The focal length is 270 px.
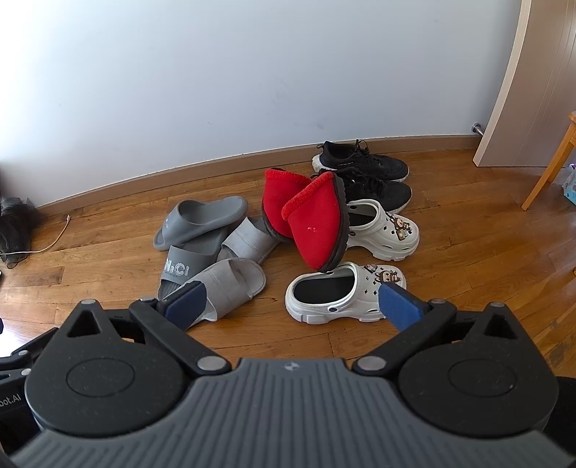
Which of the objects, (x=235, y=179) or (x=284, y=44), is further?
(x=235, y=179)

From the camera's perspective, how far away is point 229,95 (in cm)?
64.4

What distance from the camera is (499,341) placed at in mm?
56

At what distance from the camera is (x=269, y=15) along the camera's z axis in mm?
500

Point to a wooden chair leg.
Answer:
(547,170)

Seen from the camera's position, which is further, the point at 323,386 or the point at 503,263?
the point at 503,263

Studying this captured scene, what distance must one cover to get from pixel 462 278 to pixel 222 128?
756mm

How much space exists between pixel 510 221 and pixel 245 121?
88.6cm

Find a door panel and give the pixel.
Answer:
[536,82]

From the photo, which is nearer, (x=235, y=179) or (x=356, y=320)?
(x=356, y=320)

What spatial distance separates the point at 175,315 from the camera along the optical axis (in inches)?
3.93

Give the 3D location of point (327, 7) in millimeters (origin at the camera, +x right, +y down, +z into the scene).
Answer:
(96, -565, 489)

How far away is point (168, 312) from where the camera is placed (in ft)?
0.307

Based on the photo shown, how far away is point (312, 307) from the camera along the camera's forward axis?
0.477m

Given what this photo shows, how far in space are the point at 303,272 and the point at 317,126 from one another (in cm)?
41.9

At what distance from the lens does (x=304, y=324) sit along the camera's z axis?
1.750 ft

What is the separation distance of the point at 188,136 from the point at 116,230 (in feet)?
1.322

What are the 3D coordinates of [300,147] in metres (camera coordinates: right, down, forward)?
(0.037, -0.260, 0.782)

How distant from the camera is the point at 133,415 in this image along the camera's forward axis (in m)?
0.037
